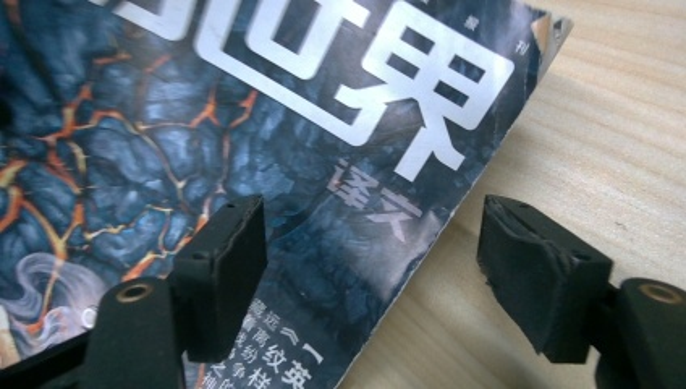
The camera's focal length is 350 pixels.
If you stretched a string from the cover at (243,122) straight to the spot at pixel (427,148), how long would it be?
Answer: about 5.0 cm
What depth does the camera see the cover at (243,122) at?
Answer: about 9.7 cm
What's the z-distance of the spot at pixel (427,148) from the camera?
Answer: about 8.6 cm
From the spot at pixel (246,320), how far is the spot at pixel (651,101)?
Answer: about 14.0 cm
